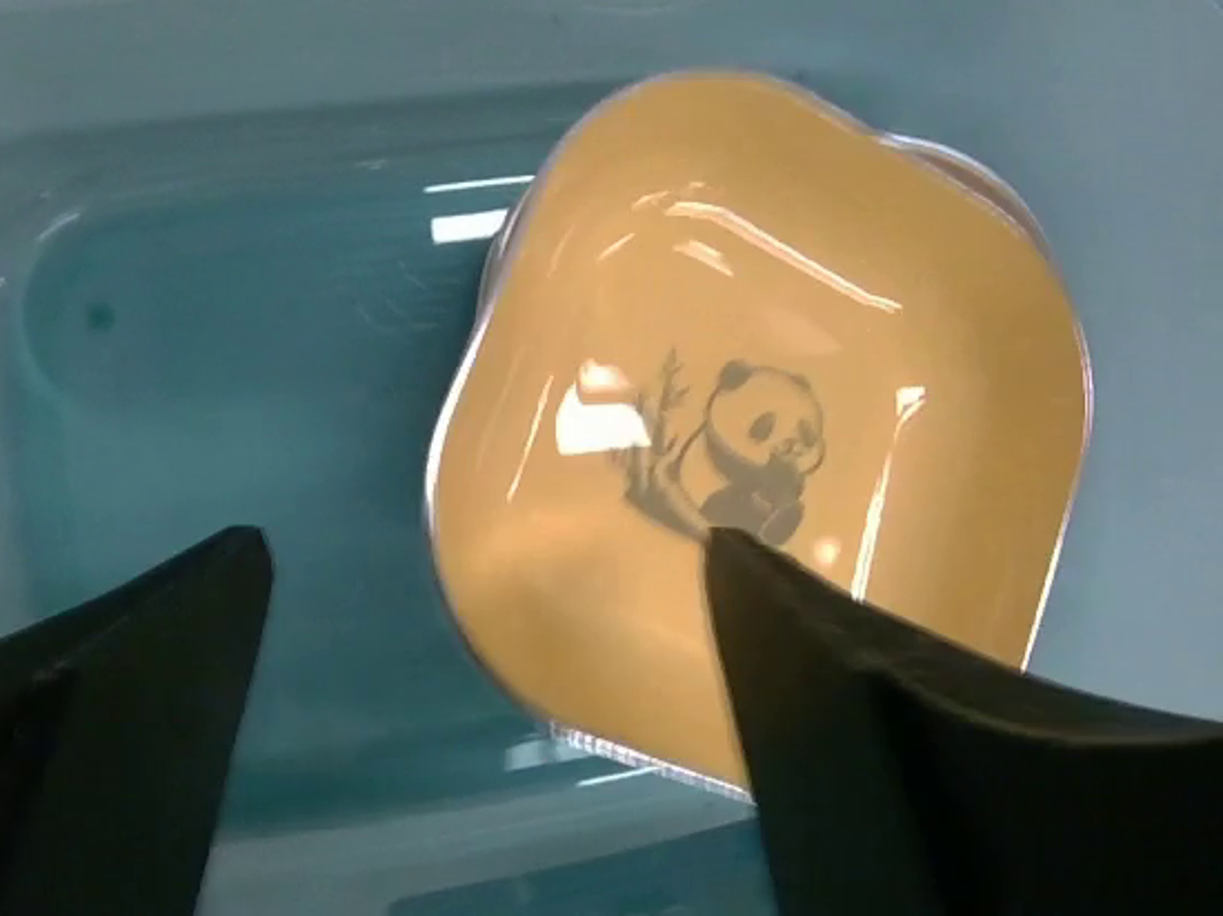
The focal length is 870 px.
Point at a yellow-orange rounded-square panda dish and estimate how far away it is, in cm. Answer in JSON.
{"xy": [761, 325], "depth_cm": 22.0}
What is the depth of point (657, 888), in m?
0.241
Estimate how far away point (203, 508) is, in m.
0.248
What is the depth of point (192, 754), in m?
0.113
